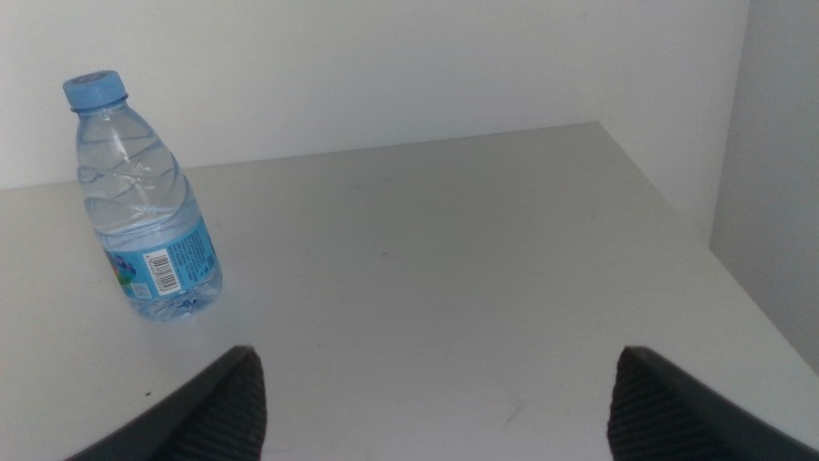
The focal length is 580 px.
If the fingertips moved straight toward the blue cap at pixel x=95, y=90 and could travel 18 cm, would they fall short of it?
yes
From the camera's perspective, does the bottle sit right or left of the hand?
left
